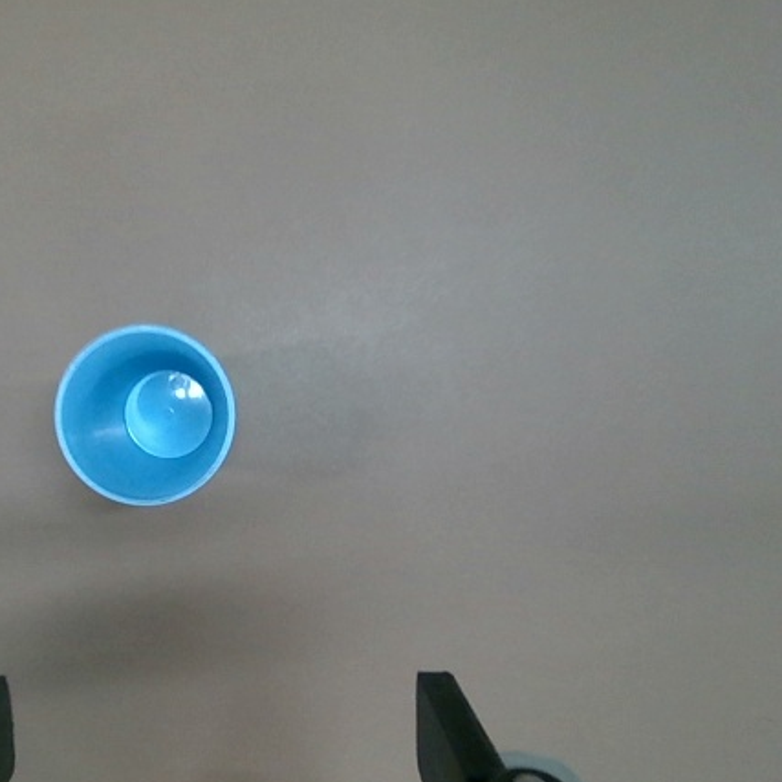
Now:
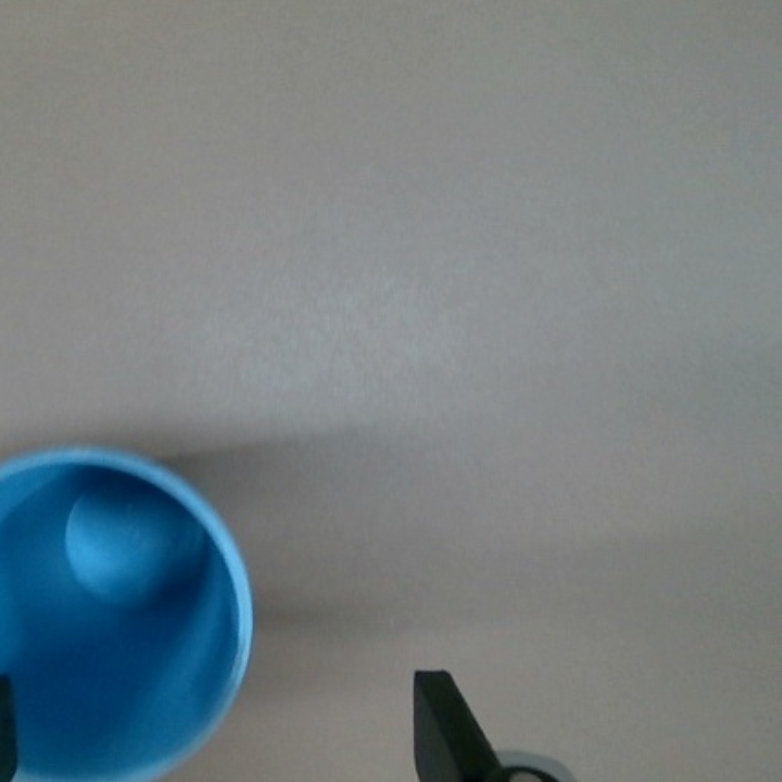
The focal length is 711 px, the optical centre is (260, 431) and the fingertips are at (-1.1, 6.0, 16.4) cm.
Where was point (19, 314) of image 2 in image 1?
[91, 274]
